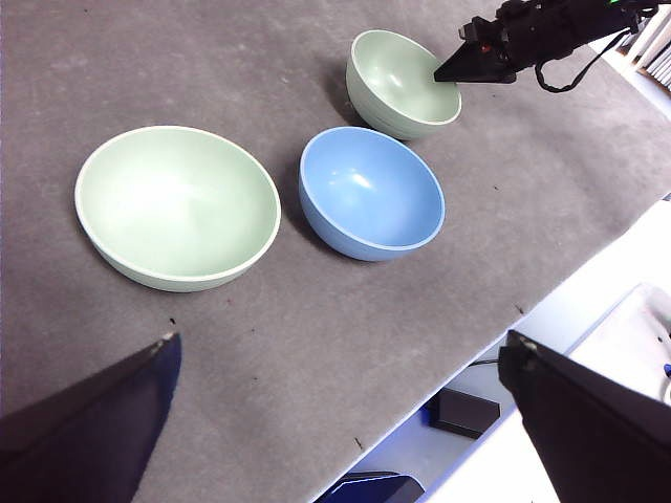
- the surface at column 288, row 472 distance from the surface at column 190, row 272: 16 centimetres
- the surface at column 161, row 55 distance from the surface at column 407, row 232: 31 centimetres
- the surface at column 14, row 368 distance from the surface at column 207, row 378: 12 centimetres
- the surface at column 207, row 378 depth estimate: 33 centimetres
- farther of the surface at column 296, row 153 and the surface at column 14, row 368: the surface at column 296, row 153
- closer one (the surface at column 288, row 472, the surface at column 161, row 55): the surface at column 288, row 472
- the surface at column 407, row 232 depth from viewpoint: 44 centimetres
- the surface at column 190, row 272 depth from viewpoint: 36 centimetres
